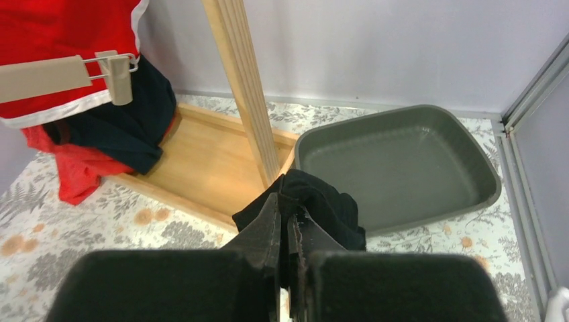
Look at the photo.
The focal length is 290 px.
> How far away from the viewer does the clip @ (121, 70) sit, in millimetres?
I'd say 310 millimetres.
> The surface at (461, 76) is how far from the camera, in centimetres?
64.6 centimetres.
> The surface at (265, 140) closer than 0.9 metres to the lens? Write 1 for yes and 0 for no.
1
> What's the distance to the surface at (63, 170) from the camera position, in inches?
Roughly 24.8 inches from the viewpoint.
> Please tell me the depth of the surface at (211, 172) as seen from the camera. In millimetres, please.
Looks like 659 millimetres.
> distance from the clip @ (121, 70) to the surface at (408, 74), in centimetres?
59.2 centimetres or so.
